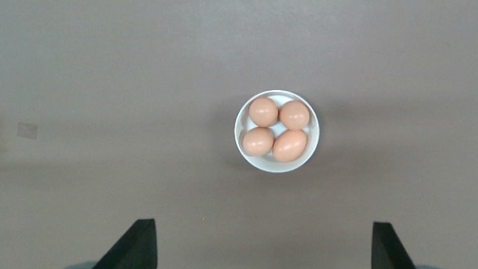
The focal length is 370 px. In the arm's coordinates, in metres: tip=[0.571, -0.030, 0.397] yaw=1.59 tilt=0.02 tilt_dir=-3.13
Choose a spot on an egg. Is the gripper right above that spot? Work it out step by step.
Egg: pixel (290, 144)
Where the gripper would land: (281, 113)
Offset right in the image ≈ 0.011 m
Offset up in the image ≈ -0.042 m
Image right, in the arm's axes = (cos(yaw), sin(yaw)) = (cos(1.59), sin(1.59)) = (-0.019, 1.000)
Image up, in the arm's axes = (-sin(yaw), cos(yaw)) = (-1.000, -0.019)
Move = offset right · image right + offset up · image up = 0.011 · (-0.019, 1.000) + (-0.042) · (-1.000, -0.019) = (0.042, 0.012) m
Goal = tip + move = (0.571, -0.030) + (0.042, 0.012) = (0.613, -0.018) m
Length of the move = √(0.042² + 0.012²) = 0.044 m
Lined up (within 0.02 m)? 0.044 ≥ 0.02, so no
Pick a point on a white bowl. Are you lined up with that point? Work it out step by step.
White bowl: pixel (266, 163)
Where the gripper would land: (281, 113)
Offset right in the image ≈ -0.023 m
Offset up in the image ≈ -0.074 m
Image right, in the arm's axes = (cos(yaw), sin(yaw)) = (cos(1.59), sin(1.59)) = (-0.019, 1.000)
Image up, in the arm's axes = (-sin(yaw), cos(yaw)) = (-1.000, -0.019)
Move = offset right · image right + offset up · image up = -0.023 · (-0.019, 1.000) + (-0.074) · (-1.000, -0.019) = (0.074, -0.022) m
Goal = tip + move = (0.571, -0.030) + (0.074, -0.022) = (0.645, -0.052) m
Length of the move = √(0.074² + (-0.022)²) = 0.077 m
Lined up (within 0.02 m)? 0.077 ≥ 0.02, so no
